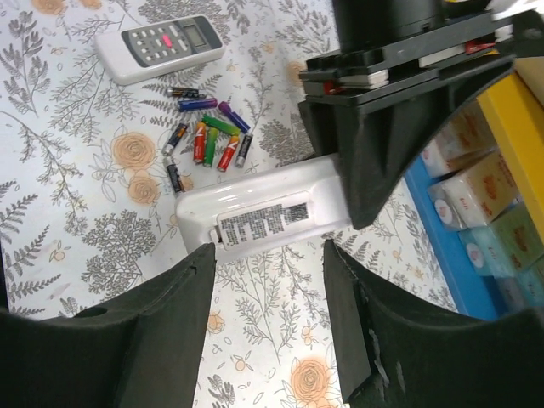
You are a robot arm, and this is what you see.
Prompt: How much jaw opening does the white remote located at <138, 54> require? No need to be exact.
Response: Width-wise, the white remote located at <138, 54> comes in at 5 centimetres.

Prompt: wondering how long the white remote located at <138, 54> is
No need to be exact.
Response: Based on the photo, the length of the white remote located at <138, 54> is estimated at 13 centimetres.

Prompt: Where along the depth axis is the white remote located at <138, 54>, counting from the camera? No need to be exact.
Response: The depth of the white remote located at <138, 54> is 34 centimetres.

